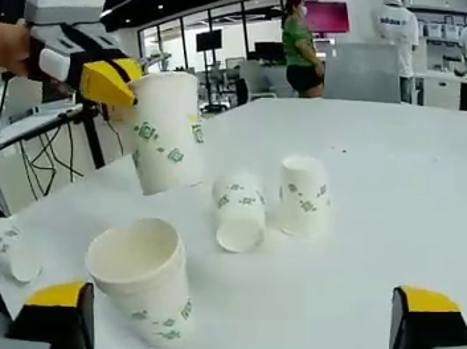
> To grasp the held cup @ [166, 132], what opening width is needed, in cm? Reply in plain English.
Width-wise, the held cup @ [166, 132] comes in at 4.6 cm.
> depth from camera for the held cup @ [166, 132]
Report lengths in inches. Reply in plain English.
The held cup @ [166, 132] is at a depth of 7.6 in.
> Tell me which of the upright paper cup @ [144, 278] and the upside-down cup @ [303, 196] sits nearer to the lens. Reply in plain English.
Looking at the upright paper cup @ [144, 278] and the upside-down cup @ [303, 196], what sits nearer the lens is the upright paper cup.
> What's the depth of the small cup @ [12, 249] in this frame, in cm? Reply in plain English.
The camera is separated from the small cup @ [12, 249] by 32.2 cm.
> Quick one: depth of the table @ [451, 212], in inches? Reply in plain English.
The camera sees the table @ [451, 212] at a depth of 12.2 in.
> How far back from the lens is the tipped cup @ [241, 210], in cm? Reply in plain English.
Seen from the camera, the tipped cup @ [241, 210] lies at a depth of 29.7 cm.
